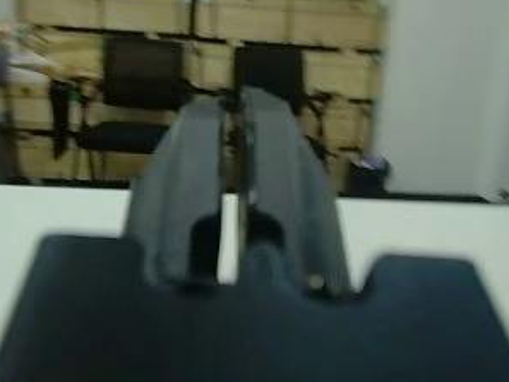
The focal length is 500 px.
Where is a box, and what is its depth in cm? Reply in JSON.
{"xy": [45, 4], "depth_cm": 275.9}
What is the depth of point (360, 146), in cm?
282.6
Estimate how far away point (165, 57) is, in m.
2.50
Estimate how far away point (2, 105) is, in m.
2.61
